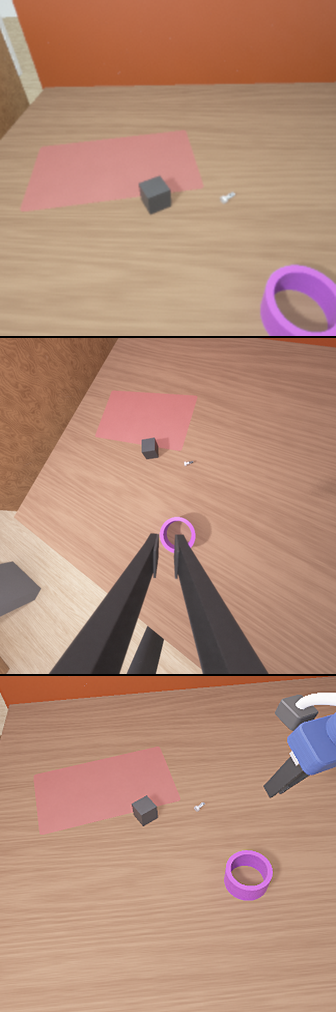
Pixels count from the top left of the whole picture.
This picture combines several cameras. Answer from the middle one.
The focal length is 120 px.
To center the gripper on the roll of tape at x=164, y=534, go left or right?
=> Left.
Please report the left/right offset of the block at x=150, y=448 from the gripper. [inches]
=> Left by 2.3 in.
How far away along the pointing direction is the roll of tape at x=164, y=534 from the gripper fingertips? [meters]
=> About 0.219 m.
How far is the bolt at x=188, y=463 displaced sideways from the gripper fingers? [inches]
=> Right by 2.4 in.
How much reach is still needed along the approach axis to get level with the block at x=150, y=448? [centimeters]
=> About 32.2 cm.
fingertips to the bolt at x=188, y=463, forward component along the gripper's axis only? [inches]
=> About 12.5 in.
